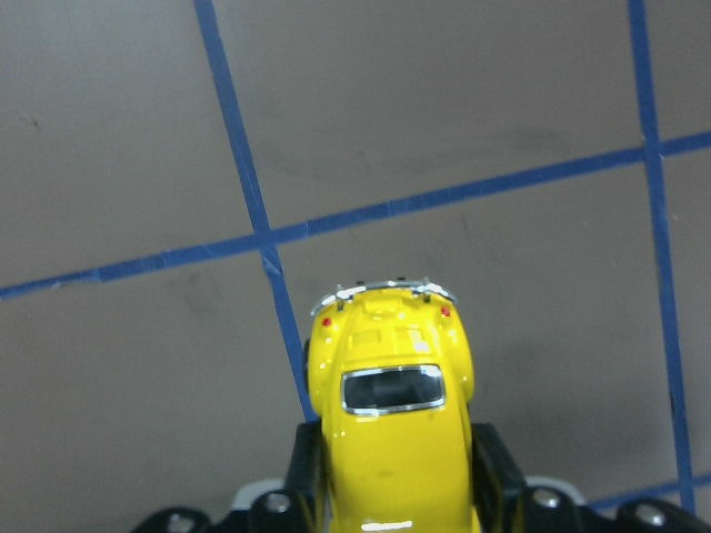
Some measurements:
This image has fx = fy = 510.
How far do you reckon pixel column 407, row 168 is from pixel column 474, row 169 in cm? Digits only.
4.0
Does pixel column 290, row 133 sit beyond the 17 centimetres mark from the camera? Return a boolean.
true
Is the camera more than 70 centimetres away from pixel column 99, row 200? Return a boolean.
false
Depth reading at pixel column 64, row 17 in cm? Digits only.
28.2
What's the range from the camera to pixel column 474, row 169 in cm? Digits only.
30.4
Taking depth into account, what's the distance between pixel column 290, row 133 and pixel column 64, row 17 in cm? Digits only.
13.8
